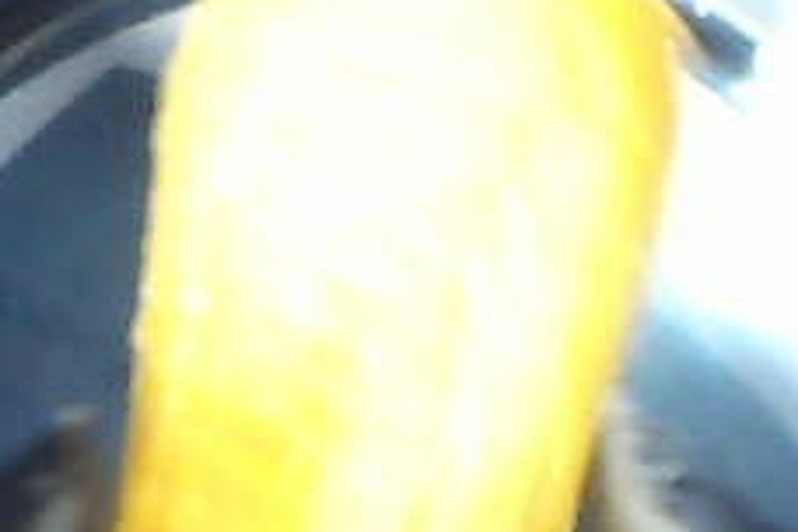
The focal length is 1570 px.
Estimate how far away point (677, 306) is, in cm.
15.4
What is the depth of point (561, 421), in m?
0.110
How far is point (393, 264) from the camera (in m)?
0.109
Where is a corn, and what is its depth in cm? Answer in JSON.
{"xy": [379, 439], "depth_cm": 10.7}
